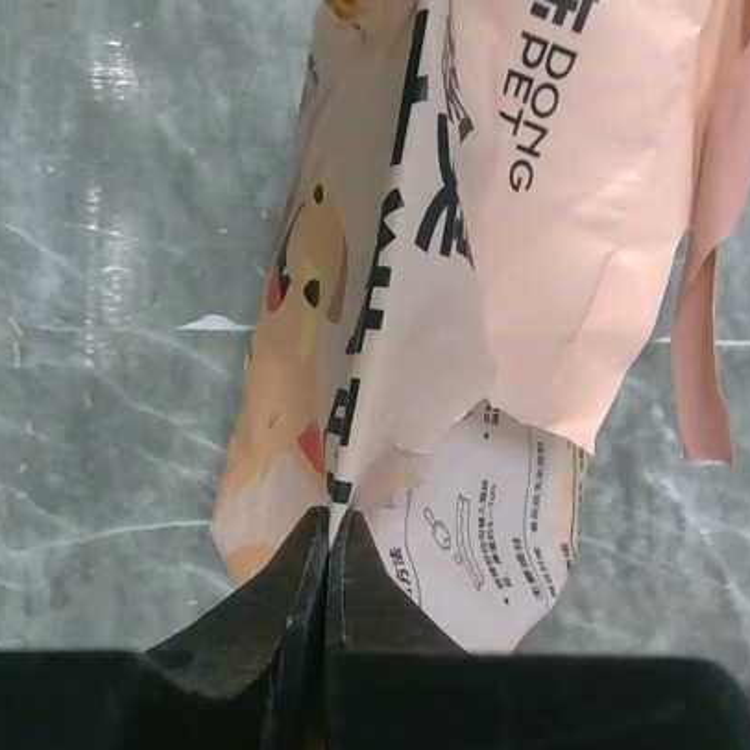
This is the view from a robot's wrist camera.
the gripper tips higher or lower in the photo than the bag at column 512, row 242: lower
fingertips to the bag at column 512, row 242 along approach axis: 0.061 m
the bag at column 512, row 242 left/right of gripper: right
